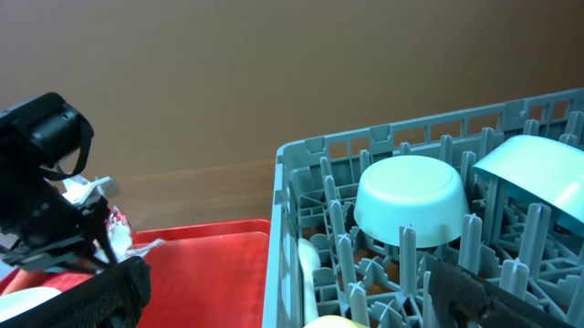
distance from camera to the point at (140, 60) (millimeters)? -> About 597 mm from the camera.
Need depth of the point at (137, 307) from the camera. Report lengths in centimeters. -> Its depth is about 8.8 cm.
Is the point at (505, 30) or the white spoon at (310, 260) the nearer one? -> The white spoon at (310, 260) is nearer.
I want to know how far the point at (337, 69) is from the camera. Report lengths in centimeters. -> Depth: 56.1 cm.
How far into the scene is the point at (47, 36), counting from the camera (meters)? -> The depth is 0.598 m.
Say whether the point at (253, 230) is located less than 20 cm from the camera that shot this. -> No.
